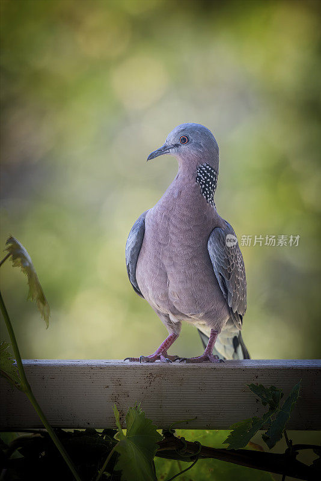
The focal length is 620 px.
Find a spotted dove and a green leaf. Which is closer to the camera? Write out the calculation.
Spotted dove: at (190, 255), depth ≈ 63.9 cm
Green leaf: at (30, 274), depth ≈ 48.3 cm
Depths: 48.3 < 63.9
Closer to the camera: green leaf
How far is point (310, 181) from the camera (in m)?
0.951
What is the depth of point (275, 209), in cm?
95.6
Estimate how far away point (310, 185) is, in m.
0.952
